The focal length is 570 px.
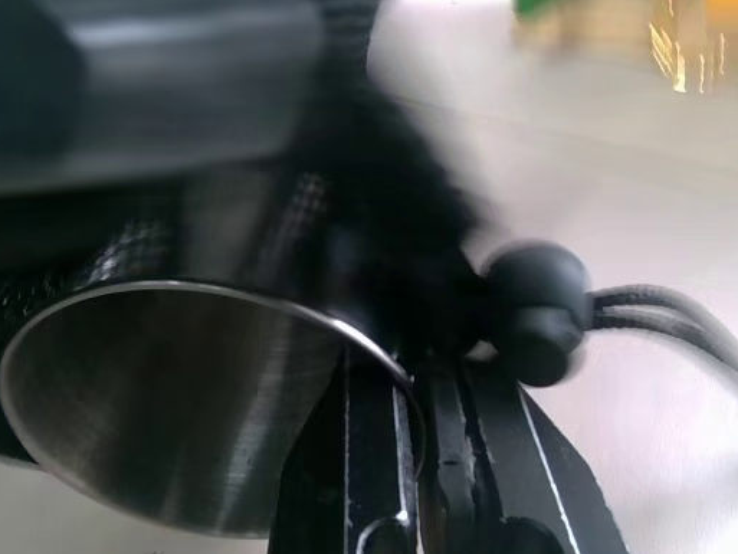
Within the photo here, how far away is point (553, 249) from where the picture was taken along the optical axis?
0.276ft

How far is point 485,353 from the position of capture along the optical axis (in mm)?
80

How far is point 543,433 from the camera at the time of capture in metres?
0.069

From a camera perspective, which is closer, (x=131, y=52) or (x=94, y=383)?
(x=131, y=52)

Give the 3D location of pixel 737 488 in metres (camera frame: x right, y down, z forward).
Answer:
(0.071, 0.041, 0.111)

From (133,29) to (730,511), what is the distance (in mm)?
128

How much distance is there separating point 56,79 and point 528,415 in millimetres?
70

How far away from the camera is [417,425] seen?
73 mm

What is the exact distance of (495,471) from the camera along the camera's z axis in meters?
0.062

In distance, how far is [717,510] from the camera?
107 mm

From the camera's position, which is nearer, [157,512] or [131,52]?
[131,52]

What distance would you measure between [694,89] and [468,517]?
0.904ft

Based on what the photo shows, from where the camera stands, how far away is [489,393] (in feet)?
0.240

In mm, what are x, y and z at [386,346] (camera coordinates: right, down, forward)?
(2, 9, 75)

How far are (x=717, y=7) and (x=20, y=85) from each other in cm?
27.6

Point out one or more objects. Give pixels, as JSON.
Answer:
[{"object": "metal cup", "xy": [161, 400]}]

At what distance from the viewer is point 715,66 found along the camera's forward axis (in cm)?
25.8
